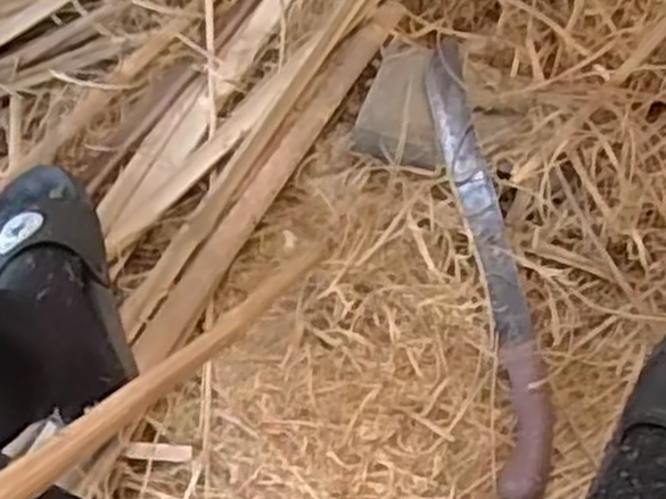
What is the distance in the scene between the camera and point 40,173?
0.82m

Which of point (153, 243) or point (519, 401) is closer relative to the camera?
point (519, 401)

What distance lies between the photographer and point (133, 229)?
81.4 cm

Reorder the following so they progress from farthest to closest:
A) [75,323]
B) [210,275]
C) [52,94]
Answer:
[52,94] → [210,275] → [75,323]

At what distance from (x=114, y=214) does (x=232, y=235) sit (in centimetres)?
11.3

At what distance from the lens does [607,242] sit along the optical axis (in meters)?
0.77

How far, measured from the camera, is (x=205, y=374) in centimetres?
78.6

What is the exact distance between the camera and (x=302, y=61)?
0.86m

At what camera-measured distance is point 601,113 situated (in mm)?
760

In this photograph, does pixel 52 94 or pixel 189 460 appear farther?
pixel 52 94

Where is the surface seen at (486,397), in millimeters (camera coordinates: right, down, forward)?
(129, 124, 736)

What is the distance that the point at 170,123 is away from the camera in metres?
0.87

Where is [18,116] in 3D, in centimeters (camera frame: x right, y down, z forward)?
(-30.8, -13.1, 90.9)

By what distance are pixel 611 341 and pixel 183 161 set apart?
0.42m

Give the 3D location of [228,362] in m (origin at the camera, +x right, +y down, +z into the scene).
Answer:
(-0.091, 0.099, 0.788)

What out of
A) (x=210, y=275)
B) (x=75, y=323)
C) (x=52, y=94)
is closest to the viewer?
(x=75, y=323)

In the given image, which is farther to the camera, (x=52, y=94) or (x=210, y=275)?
(x=52, y=94)

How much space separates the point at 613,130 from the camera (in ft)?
2.42

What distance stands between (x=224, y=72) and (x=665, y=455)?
53.2cm

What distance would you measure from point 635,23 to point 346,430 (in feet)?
1.44

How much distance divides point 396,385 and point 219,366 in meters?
0.16

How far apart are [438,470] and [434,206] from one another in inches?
8.90

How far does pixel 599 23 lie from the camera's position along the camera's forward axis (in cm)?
78.0
